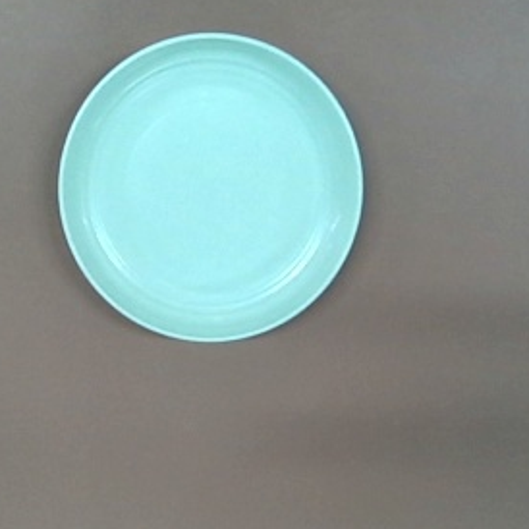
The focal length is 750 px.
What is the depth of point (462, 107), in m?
0.497
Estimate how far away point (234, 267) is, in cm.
52.3
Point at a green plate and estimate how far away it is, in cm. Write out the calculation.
Position in the image: (211, 188)
Edge pixels: (73, 256), (348, 119)
Size in pixels = √((348 - 73)² + (256 - 119)²) = 307 px
Real size ≈ 20.0 cm
Distance = focal length · real size / size in pixels = 750 · 20.0 / 307 = 48.9 cm
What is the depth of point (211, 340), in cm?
52.0
